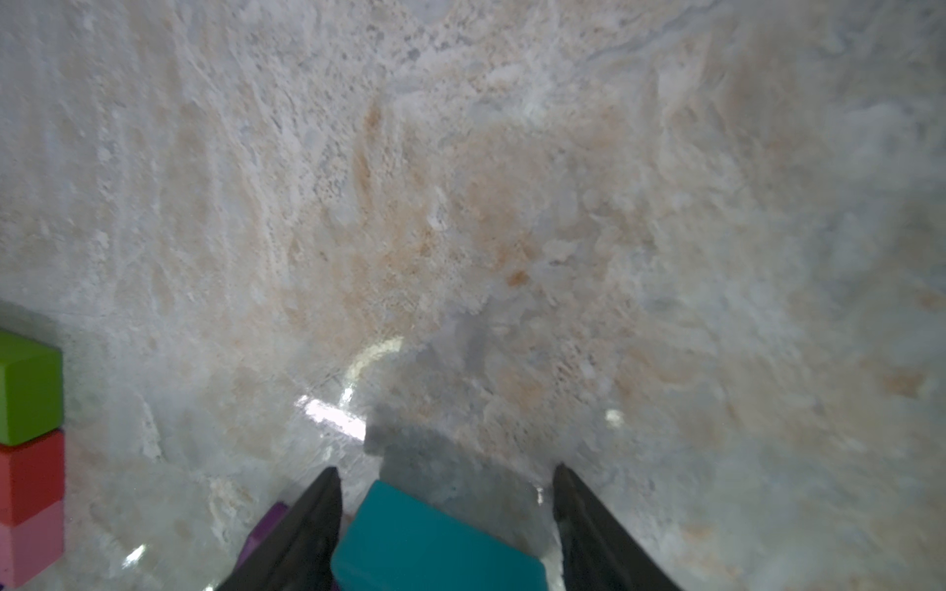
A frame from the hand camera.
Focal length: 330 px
Q1. In image terms, is the teal block seen at column 405, row 548 left of the end effector?
A1. Yes.

Q2. Homework: in the wrist camera image, how far above or below the gripper axis is the teal block seen at column 405, row 548, in cm? Use signs: + is down.
A2. 1.0

